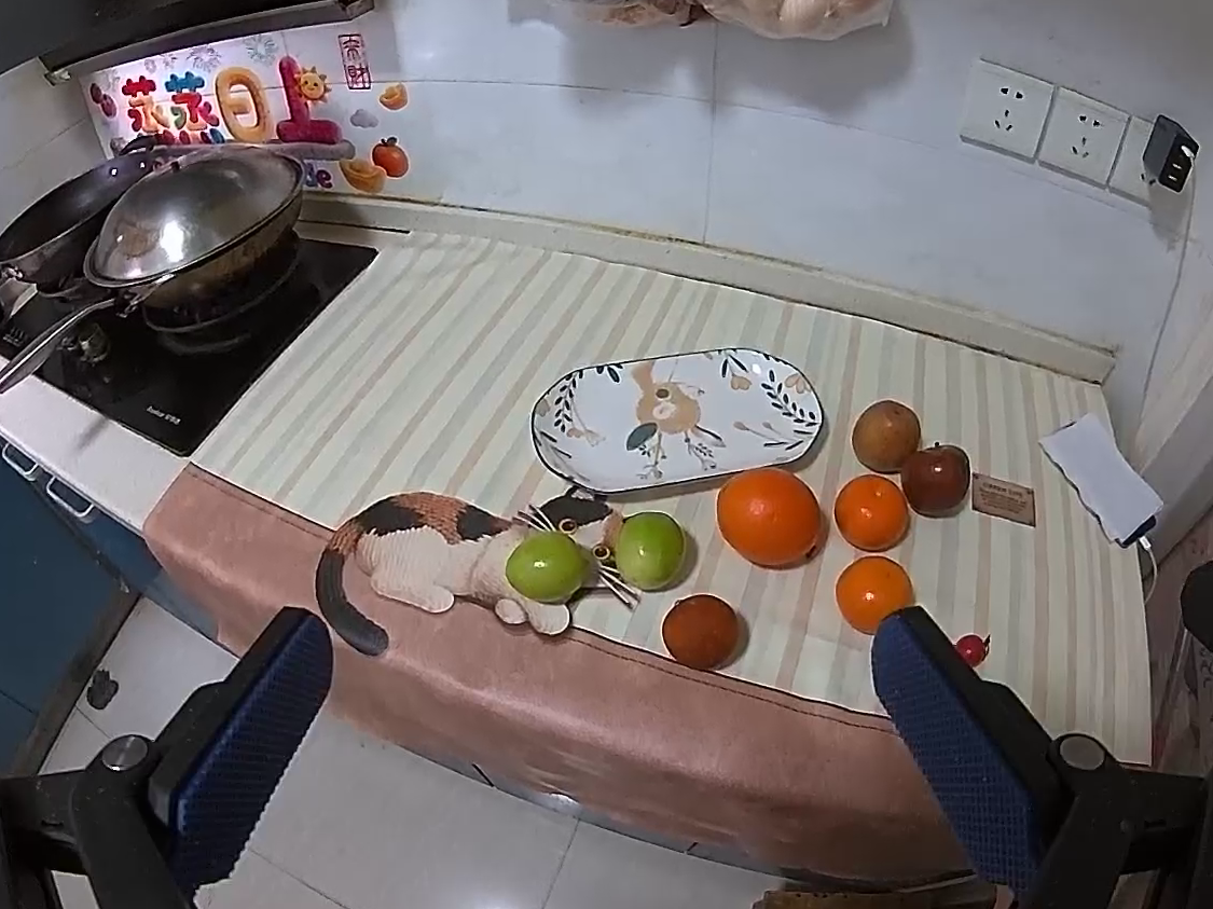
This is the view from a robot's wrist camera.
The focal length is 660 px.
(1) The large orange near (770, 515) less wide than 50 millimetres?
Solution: no
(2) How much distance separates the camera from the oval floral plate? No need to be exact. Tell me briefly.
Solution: About 646 millimetres from the camera.
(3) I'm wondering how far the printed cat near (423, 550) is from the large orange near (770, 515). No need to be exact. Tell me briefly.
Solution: That's roughly 296 millimetres.
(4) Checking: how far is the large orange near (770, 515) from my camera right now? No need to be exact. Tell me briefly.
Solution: Its depth is about 502 millimetres.
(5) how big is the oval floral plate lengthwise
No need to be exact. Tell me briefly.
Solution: About 283 millimetres.
